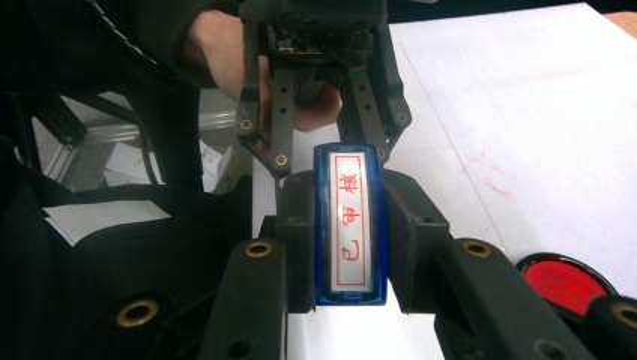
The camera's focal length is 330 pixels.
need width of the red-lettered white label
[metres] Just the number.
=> 0.010
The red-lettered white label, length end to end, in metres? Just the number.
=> 0.040
